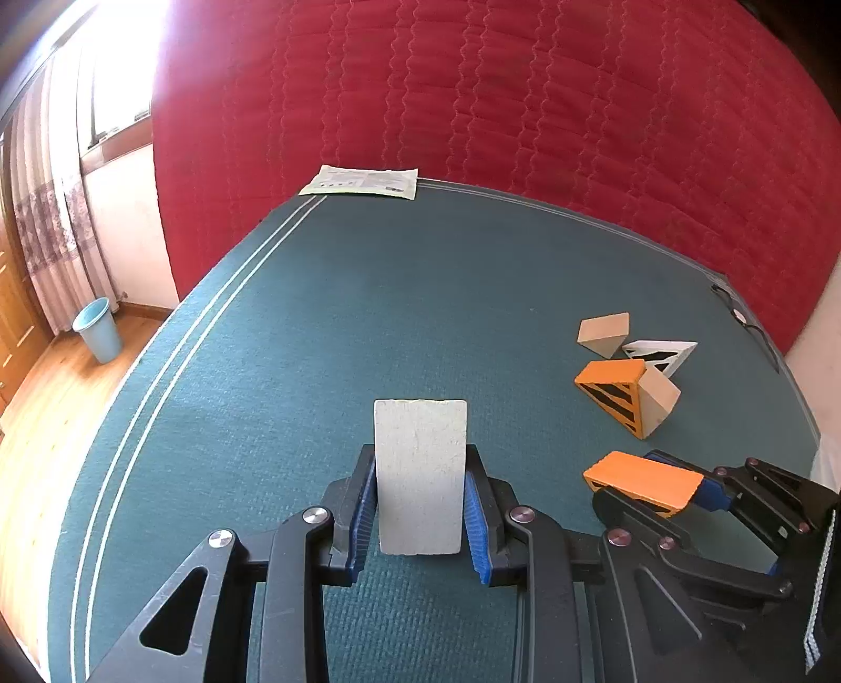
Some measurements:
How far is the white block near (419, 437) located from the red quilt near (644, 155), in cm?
56.0 centimeters
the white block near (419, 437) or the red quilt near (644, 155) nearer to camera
The white block
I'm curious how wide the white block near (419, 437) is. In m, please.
0.029 meters
